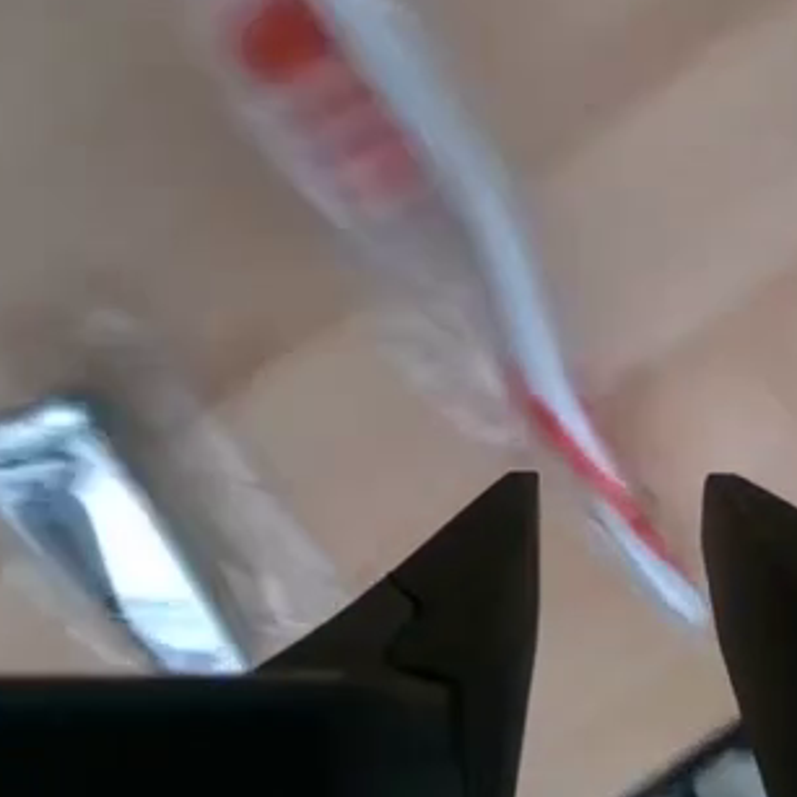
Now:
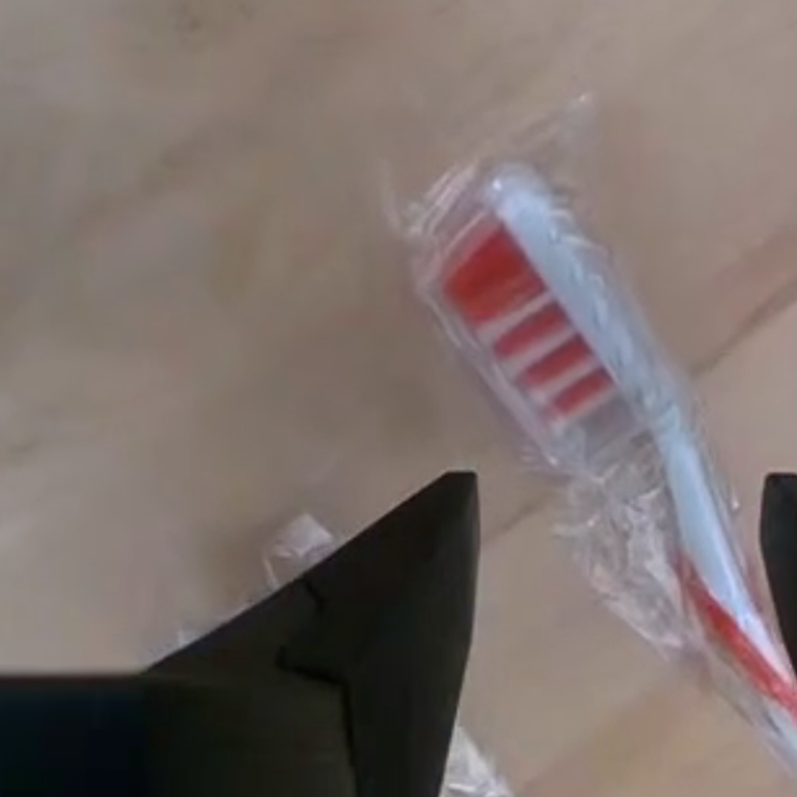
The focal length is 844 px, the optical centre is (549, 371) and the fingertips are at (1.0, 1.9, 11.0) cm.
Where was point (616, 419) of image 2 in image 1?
[436, 213]
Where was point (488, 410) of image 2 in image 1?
[293, 194]
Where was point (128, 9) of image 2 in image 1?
out of view
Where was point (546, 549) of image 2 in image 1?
[366, 345]
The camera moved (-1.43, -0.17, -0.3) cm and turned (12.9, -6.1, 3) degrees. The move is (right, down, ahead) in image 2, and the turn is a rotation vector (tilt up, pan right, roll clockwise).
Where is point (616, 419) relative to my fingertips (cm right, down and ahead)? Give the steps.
Same point in image 1: (436, 213)
Lens distortion: small
With the camera's turn undone = (436, 213) rotated by (-12.9, 6.1, -3) degrees = (525, 409)
Disparity in x = 525 - 616 = -91 px
Pixels from centre = 525 - 549 = -24 px
Depth = (focal length * move right - pixels from centre * move ahead) / disparity = (844 * (-1.43) - (-24) * (-0.3)) / (-91) = (-1206.92 - 7.2) / (-91) = -1214.12 / (-91) = 13.3 cm
Right of the camera = (x - centre x) * depth / focal length = (616 - 549) * 13.3 / 844 = 1.1 cm
Down from the camera = (y - centre y) * depth / focal length = (419 - 371) * 13.3 / 844 = 0.8 cm
Offset = (right, down, depth) - fingertips = (1.1, 0.8, 13.3) - (1.0, 1.9, 11.0) = (0.1, -1.1, 2.3) cm
Between the fingers? no
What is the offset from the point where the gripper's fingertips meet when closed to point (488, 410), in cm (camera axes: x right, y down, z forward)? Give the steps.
Same point in image 1: (293, 194)
Lens distortion: small
With the camera's turn undone = (293, 194) rotated by (-12.9, 6.1, -3) degrees = (389, 399)
Disparity in x = 389 - 488 = -99 px
Pixels from centre = 389 - 549 = -160 px
Depth = (focal length * move right - pixels from centre * move ahead) / disparity = (844 * (-1.43) - (-160) * (-0.3)) / (-99) = (-1206.92 - 48) / (-99) = -1254.92 / (-99) = 12.7 cm
Right of the camera = (x - centre x) * depth / focal length = (488 - 549) * 12.7 / 844 = -0.9 cm
Down from the camera = (y - centre y) * depth / focal length = (410 - 371) * 12.7 / 844 = 0.6 cm
Offset = (right, down, depth) - fingertips = (-0.9, 0.6, 12.7) - (1.0, 1.9, 11.0) = (-1.9, -1.3, 1.7) cm
Between the fingers? no
